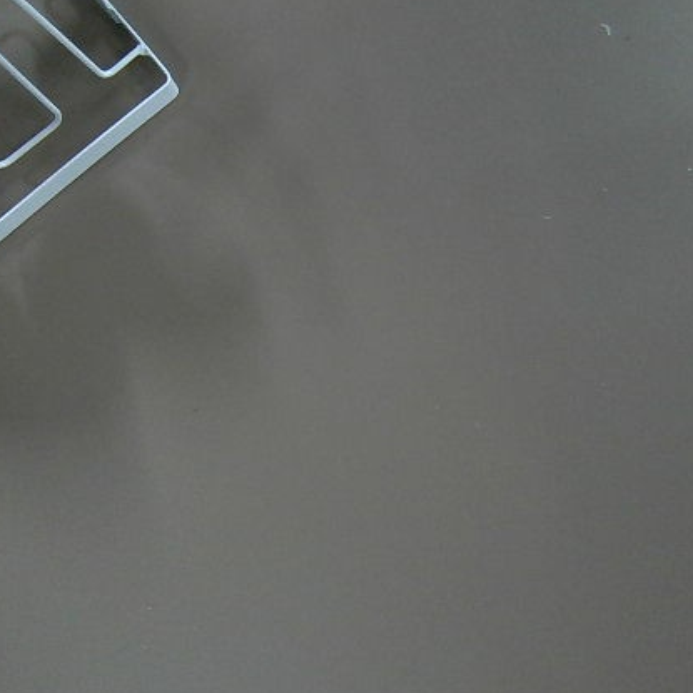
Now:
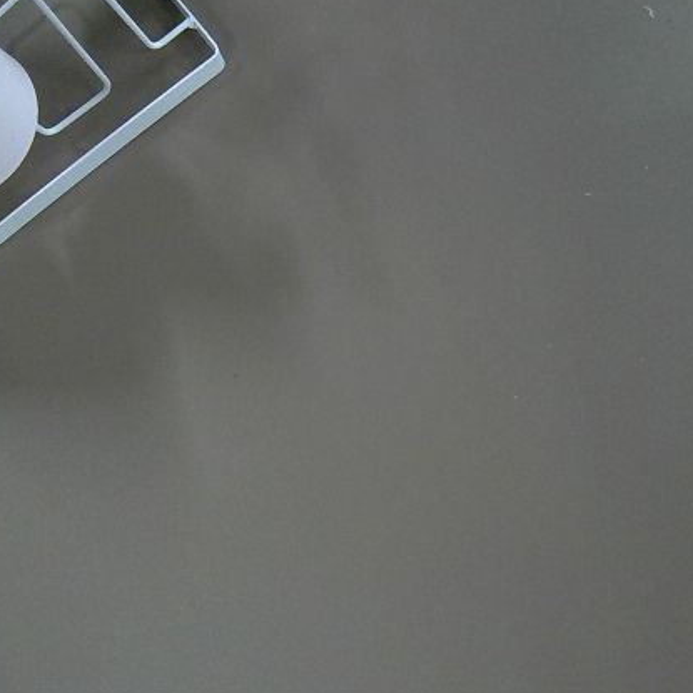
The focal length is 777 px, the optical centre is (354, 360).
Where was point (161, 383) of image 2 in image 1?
[120, 418]
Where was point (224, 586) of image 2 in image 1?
[189, 624]
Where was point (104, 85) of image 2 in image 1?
[55, 116]
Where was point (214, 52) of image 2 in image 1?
[167, 79]
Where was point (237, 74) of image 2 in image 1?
[192, 100]
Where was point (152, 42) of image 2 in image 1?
[102, 71]
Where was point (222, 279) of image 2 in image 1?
[180, 311]
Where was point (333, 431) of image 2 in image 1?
[295, 464]
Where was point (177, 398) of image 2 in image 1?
[137, 433]
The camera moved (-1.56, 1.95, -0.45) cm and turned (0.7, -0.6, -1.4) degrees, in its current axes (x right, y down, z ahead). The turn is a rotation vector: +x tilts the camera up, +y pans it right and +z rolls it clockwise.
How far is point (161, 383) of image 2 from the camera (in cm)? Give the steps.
Same point in image 1: (120, 418)
Lens distortion: small
With the camera's turn undone = (120, 418) rotated by (-0.7, 0.6, 1.4) degrees = (127, 422)
Disparity in y = 422 − 383 = 39 px
Pixels from centre = 422 − 360 = 62 px
Depth = (focal length × move down − pixels from centre × move ahead) ÷ disparity = (777 × 1.95 − 62 × (-0.45)) ÷ 39 = (1515.15 − (-27.9)) ÷ 39 = 1543.05 ÷ 39 = 39.6 cm
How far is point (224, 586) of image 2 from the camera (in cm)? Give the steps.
Same point in image 1: (189, 624)
Lens distortion: small
With the camera's turn undone = (189, 624) rotated by (-0.7, 0.6, 1.4) degrees = (190, 630)
Disparity in y = 630 − 586 = 44 px
Pixels from centre = 630 − 360 = 270 px
Depth = (focal length × move down − pixels from centre × move ahead) ÷ disparity = (777 × 1.95 − 270 × (-0.45)) ÷ 44 = (1515.15 − (-121.5)) ÷ 44 = 1636.65 ÷ 44 = 37.2 cm
